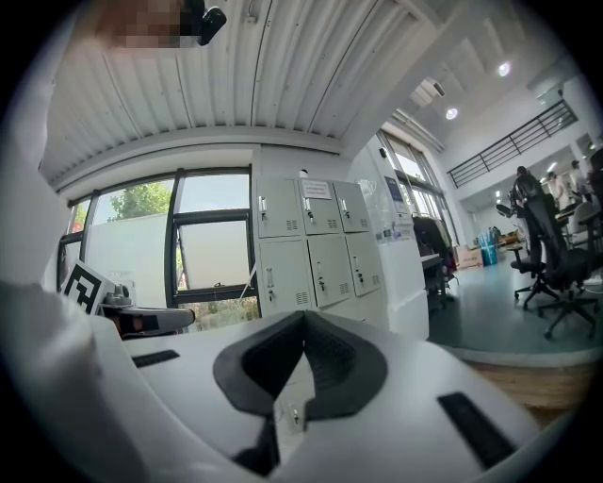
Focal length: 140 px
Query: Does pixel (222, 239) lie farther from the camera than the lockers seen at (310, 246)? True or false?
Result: True.
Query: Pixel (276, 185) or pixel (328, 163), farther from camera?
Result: Pixel (328, 163).
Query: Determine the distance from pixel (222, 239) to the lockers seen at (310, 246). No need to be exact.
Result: 112 centimetres.
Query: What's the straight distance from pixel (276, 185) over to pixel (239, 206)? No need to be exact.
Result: 87 centimetres.
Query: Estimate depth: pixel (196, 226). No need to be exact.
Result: 140 centimetres.
